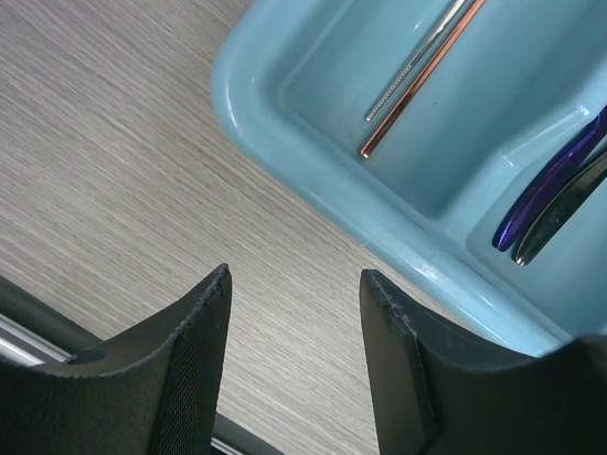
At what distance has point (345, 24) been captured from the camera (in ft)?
0.753

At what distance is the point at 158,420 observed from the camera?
0.072 m

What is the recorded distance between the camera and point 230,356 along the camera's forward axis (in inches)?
11.20

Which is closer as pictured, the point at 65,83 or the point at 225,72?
the point at 225,72

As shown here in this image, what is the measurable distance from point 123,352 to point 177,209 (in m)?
0.190

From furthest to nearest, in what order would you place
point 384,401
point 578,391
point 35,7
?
point 35,7
point 384,401
point 578,391

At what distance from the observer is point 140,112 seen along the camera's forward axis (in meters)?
0.248

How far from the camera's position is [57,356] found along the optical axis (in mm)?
281

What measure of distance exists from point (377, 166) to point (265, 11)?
0.401 feet

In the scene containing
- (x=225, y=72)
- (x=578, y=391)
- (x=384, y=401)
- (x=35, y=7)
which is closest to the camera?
(x=578, y=391)

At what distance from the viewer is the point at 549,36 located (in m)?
0.242

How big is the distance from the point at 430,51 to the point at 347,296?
15.6 centimetres

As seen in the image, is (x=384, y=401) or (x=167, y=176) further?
(x=167, y=176)

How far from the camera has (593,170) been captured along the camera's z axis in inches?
10.50

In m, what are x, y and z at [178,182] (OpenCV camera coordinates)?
(-0.074, -0.027, 0.258)

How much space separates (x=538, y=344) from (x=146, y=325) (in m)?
0.173

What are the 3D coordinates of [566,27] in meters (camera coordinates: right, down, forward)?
(0.144, -0.110, 0.232)

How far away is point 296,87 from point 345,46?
0.044 metres

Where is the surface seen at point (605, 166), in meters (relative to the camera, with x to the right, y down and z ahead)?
(0.189, -0.038, 0.266)

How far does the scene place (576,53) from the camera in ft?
0.679

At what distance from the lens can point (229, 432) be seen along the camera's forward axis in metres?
0.301

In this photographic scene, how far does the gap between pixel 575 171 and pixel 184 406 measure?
273 millimetres

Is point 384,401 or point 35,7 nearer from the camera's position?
point 384,401
